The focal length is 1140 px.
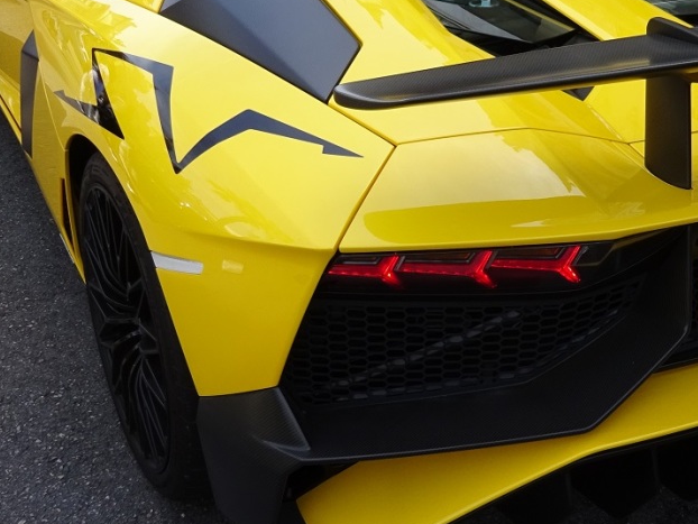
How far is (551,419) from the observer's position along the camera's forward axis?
1.82 m

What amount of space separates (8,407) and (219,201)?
48.2 inches

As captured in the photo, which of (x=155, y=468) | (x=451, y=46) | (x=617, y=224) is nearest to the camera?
(x=617, y=224)

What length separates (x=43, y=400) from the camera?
292cm

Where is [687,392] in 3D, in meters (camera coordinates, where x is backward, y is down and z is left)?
(-1.89, 0.22, -0.57)

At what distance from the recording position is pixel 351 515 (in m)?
1.90

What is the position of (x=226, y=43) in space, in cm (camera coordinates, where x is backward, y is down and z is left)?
(-217, -41, 23)

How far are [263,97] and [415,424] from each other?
62 centimetres

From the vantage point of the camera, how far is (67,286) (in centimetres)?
342

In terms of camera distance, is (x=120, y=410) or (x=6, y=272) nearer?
(x=120, y=410)

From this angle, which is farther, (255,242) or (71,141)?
(71,141)

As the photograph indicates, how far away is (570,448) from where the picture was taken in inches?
71.0

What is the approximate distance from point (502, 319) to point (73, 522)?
3.76 feet

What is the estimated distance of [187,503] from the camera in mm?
2493

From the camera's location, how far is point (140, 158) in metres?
2.17

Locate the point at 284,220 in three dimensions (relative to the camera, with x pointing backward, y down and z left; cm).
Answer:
(-181, -7, 10)

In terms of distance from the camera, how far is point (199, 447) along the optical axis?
2.23 m

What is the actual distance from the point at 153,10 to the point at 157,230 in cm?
57

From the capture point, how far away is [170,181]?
6.75 feet

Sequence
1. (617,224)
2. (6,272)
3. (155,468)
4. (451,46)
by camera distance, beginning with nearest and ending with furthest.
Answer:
(617,224) → (451,46) → (155,468) → (6,272)

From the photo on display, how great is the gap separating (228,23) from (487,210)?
749 mm

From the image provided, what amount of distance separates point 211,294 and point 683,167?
2.63ft

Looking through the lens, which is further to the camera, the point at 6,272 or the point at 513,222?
the point at 6,272
